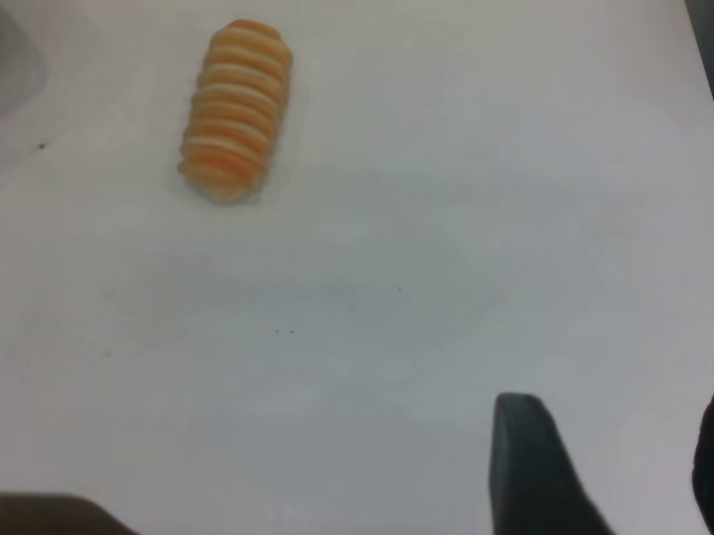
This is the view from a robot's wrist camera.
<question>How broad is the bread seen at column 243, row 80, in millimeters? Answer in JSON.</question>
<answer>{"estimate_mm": 60}</answer>
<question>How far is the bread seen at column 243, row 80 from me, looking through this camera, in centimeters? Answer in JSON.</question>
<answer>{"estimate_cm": 47.8}</answer>
